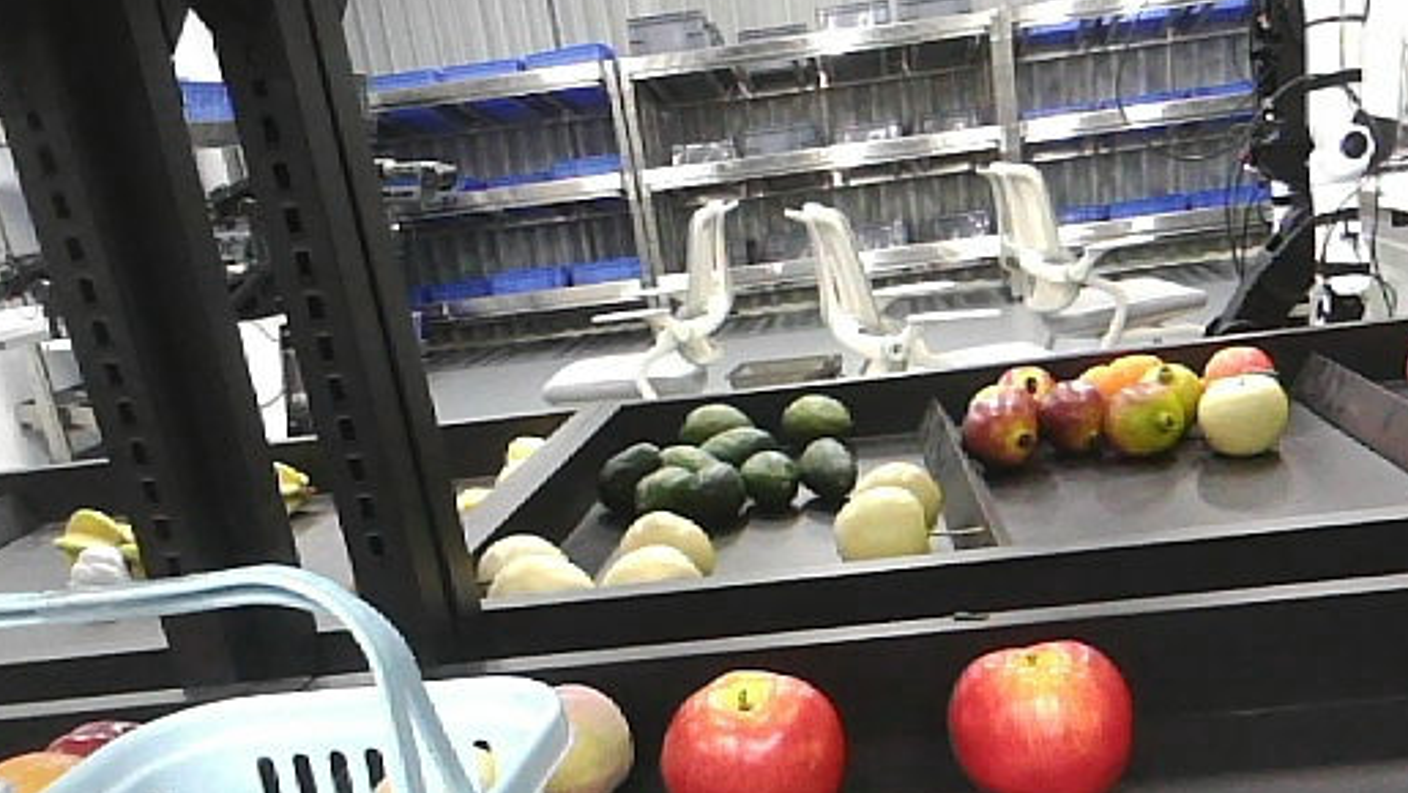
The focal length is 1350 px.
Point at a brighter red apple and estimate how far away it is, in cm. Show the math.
Location: (1043, 709)
Opposite edges: (950, 728), (1133, 728)
Apparent span = 1133 - 950 = 183 px
Real span ≈ 9.5 cm
Distance from the camera = focal length · real span / apparent span = 1350 · 9.5 / 183 = 70.1 cm
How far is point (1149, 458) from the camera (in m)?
1.364
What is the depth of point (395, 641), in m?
0.429
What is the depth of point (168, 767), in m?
0.578
